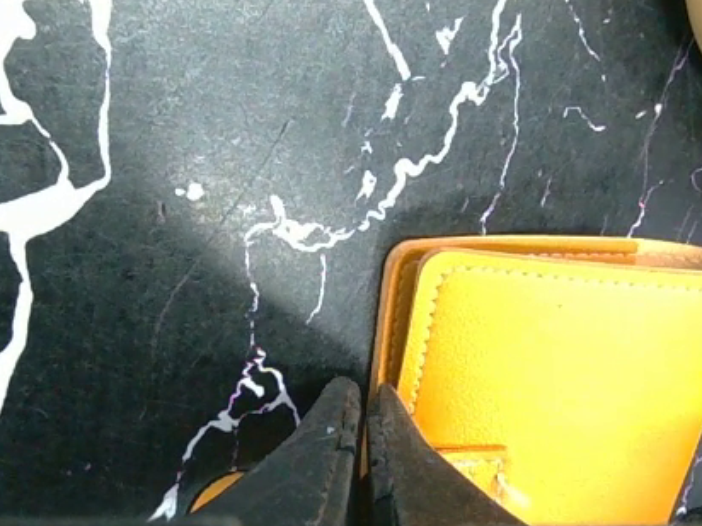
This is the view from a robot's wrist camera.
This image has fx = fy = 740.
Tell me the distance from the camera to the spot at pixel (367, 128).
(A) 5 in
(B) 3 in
A

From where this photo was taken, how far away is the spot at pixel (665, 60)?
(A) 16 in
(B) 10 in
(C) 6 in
C

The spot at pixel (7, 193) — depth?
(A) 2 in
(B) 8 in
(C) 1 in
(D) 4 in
D

